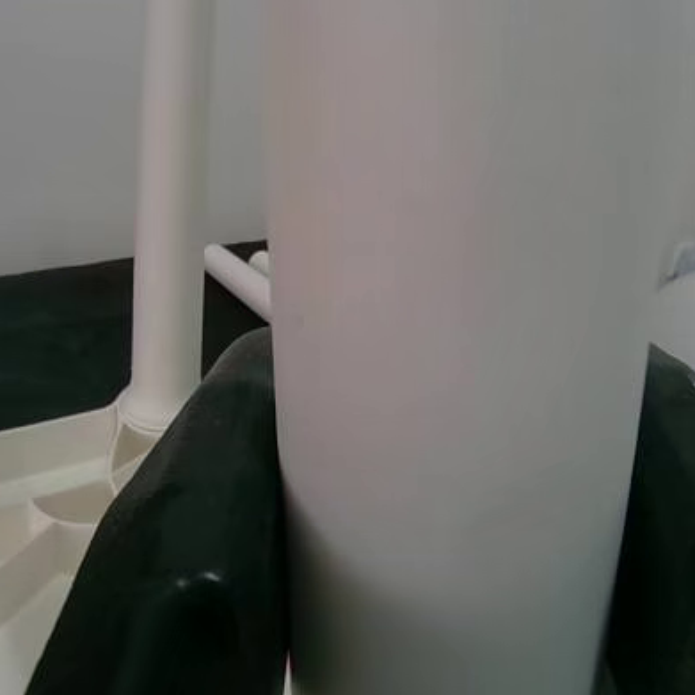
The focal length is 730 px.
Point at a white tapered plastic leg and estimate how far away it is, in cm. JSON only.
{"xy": [473, 31], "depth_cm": 5.3}
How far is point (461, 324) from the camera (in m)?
0.056
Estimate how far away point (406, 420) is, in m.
0.058
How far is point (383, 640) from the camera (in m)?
0.062
